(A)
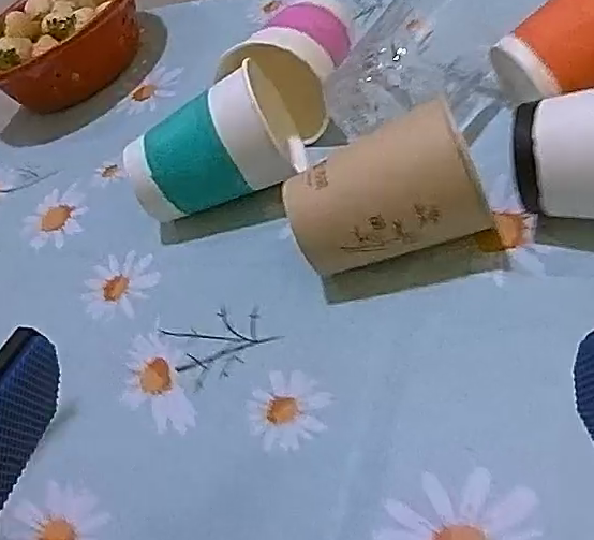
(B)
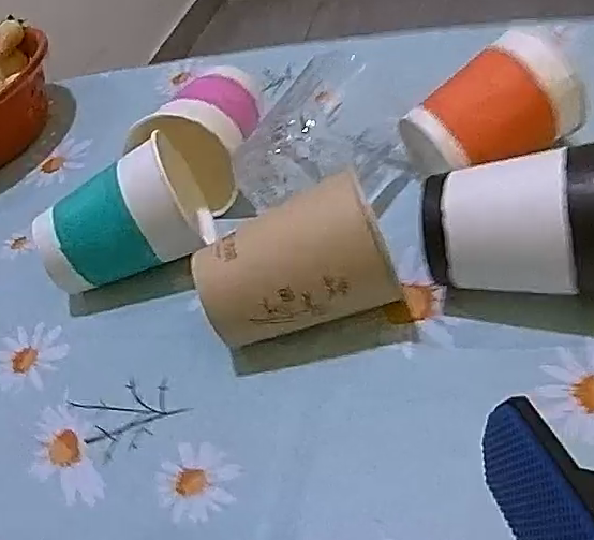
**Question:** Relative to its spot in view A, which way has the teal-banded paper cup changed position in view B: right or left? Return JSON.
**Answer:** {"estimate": "left"}

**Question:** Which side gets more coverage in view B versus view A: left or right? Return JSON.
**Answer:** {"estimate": "right"}

